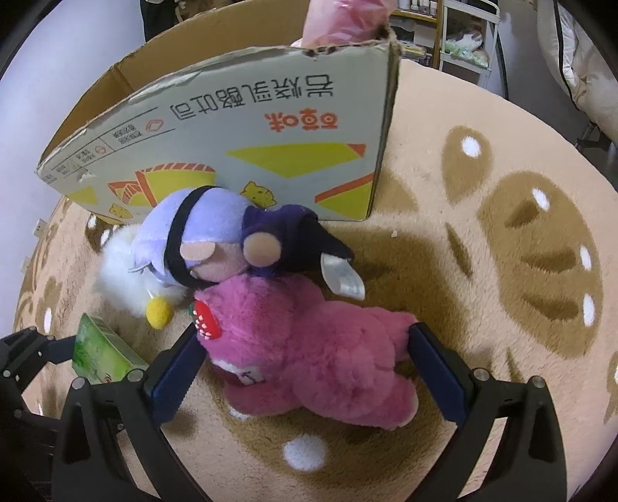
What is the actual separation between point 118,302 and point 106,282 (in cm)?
1.4

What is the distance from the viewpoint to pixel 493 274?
4.48 inches

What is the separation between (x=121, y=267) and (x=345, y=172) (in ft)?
0.411

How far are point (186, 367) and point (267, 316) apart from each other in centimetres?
4.2

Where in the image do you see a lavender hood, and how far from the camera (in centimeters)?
(201, 236), 9.0 centimeters

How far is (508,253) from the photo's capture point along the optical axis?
0.116 m

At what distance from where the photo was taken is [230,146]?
86 mm

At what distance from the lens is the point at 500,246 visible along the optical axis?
0.119 meters

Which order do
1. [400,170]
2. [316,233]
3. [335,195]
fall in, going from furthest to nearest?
[400,170], [335,195], [316,233]

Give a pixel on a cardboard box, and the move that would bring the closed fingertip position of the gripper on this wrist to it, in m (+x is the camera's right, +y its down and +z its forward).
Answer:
[247,135], offset (-0.024, -0.083, -0.049)

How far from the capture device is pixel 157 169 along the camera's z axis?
0.098 m

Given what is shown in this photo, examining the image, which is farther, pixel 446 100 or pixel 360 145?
pixel 446 100

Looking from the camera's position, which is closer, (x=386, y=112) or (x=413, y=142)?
(x=386, y=112)

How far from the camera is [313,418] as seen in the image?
0.108m

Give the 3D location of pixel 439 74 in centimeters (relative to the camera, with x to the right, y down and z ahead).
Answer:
(18.0, -25.0, 21.7)

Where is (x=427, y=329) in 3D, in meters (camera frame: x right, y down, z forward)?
(0.054, 0.033, 0.095)

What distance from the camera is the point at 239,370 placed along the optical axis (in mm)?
86

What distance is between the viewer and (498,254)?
0.117 meters

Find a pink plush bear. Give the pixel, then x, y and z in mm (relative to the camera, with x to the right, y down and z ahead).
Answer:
(313,355), at (2, 38, 85)

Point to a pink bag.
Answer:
(343, 19)

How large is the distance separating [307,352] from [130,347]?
0.148 metres
